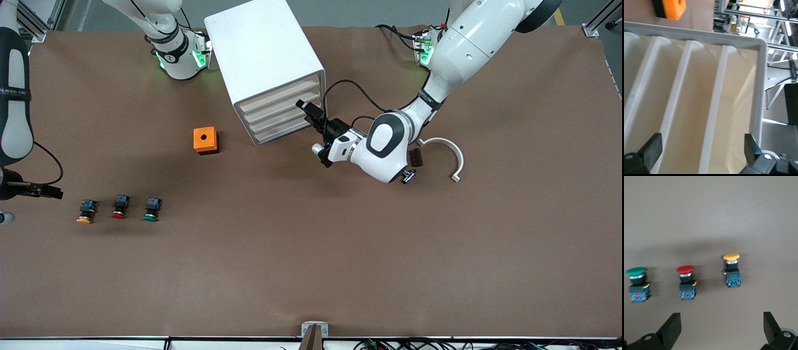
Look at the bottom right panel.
finger alignment to the yellow button at (731, 271): 0.013 m right; 0.021 m up
depth at the yellow button at (731, 271): 0.342 m
